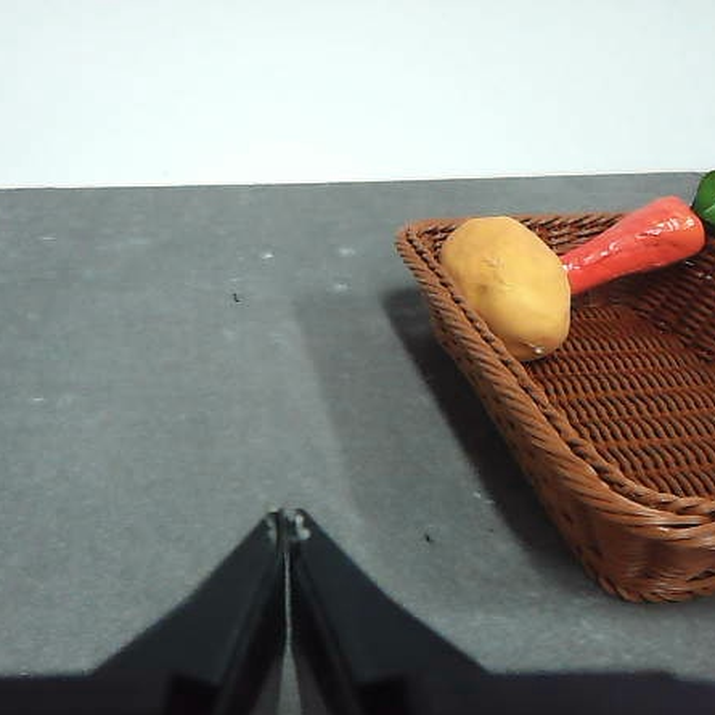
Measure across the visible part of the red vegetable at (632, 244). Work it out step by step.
Actual size: about 3.3 cm
Opposite edges: (623, 218), (642, 270)
Apparent size = sqrt((642 - 623)^2 + (270 - 218)^2) = 55 px
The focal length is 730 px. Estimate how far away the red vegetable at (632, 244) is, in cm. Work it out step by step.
Distance from the camera = focal length * actual size / apparent size = 730 * 3.3 / 55 = 43.8 cm
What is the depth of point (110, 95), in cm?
67.5
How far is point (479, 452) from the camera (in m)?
0.358
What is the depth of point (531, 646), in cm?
26.1
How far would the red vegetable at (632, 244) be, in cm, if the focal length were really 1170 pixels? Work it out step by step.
Distance from the camera = focal length * actual size / apparent size = 1170 * 3.3 / 55 = 70.2 cm
